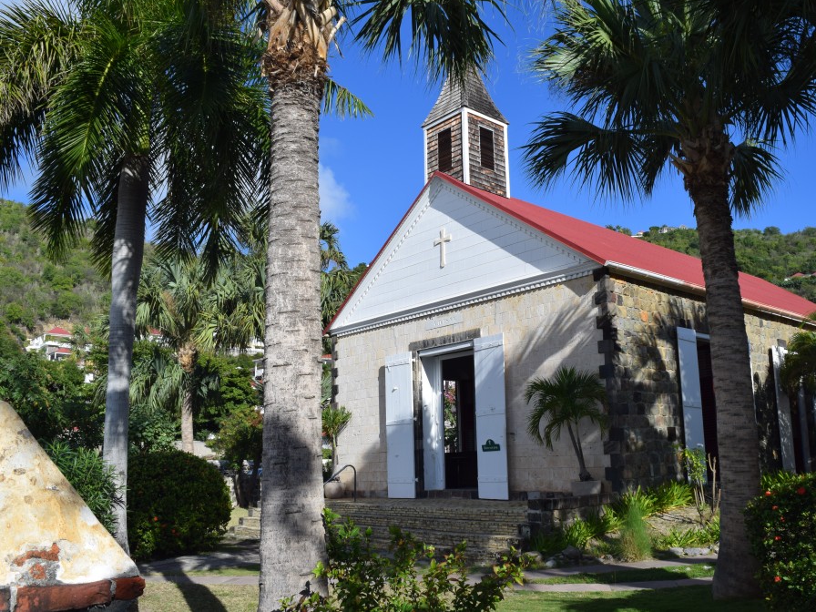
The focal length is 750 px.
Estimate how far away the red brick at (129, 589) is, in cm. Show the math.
Edges: (114, 587), (144, 587)
Actual span: about 8.9 cm
Apparent span = 144 - 114 = 30 px
Depth = focal length * actual span / apparent span = 750 * 8.9 / 30 = 222.5 cm
